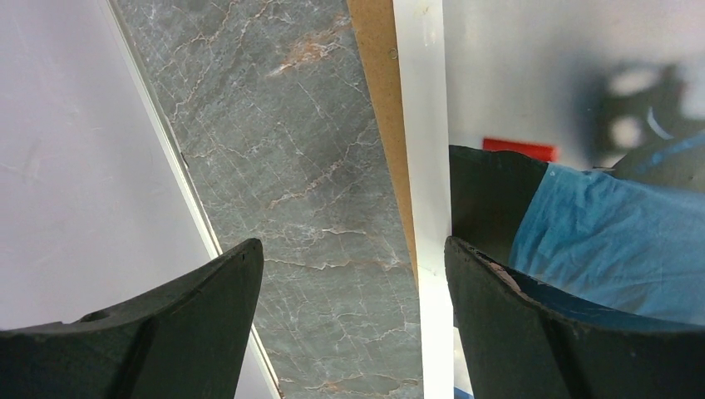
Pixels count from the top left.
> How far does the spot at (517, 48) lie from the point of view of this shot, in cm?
Roughly 11.2 centimetres.
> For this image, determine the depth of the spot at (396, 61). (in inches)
It's 5.1 inches away.
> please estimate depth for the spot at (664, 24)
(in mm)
94 millimetres from the camera.
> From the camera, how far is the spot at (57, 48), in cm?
22.9 centimetres or so.
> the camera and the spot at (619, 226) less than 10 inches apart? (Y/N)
Y
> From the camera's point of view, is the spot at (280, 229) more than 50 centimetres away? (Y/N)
N
